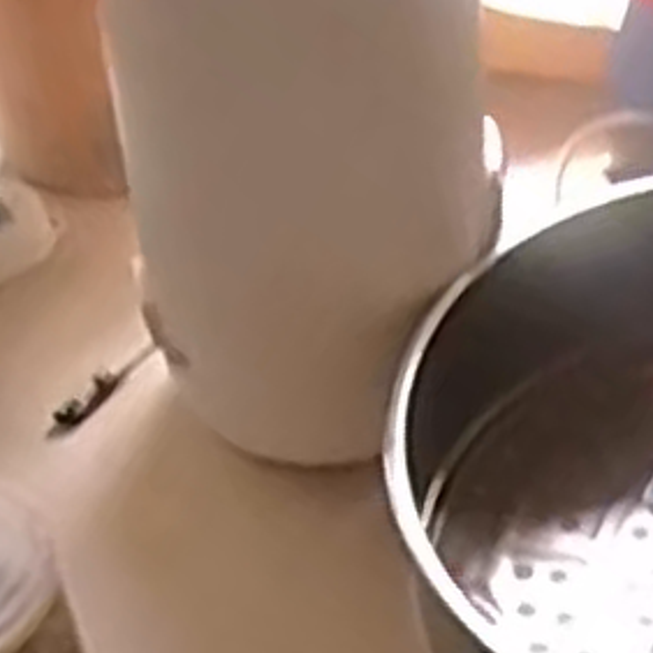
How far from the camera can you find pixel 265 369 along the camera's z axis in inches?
25.92

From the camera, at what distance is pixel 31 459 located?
28.41 inches

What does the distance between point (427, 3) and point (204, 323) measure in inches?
6.85

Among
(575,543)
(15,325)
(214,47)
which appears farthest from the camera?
(15,325)

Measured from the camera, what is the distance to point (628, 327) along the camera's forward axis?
0.697 meters

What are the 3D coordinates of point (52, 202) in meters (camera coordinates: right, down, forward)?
(-0.152, -0.069, 0.853)

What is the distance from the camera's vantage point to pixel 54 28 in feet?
2.668

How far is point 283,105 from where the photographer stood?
593 millimetres

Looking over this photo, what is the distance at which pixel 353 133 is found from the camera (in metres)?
0.600

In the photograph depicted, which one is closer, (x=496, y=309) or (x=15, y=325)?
(x=496, y=309)

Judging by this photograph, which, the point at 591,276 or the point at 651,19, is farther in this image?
the point at 651,19

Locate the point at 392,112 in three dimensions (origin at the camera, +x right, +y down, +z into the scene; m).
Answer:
(0.026, -0.084, 0.599)

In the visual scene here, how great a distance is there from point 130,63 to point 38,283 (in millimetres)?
252

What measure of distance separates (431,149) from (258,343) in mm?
115

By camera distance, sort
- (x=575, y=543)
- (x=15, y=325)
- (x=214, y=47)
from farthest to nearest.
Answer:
1. (x=15, y=325)
2. (x=575, y=543)
3. (x=214, y=47)

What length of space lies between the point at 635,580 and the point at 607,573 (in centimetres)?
1.2

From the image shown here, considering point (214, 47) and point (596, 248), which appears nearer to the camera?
point (214, 47)

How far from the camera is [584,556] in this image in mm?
640

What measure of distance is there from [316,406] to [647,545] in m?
0.155

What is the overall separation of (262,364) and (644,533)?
0.182 metres

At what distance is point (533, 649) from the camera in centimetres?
60.4

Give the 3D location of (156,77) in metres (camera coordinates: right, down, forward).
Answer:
(-0.065, -0.096, 0.592)

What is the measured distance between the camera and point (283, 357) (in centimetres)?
65.3
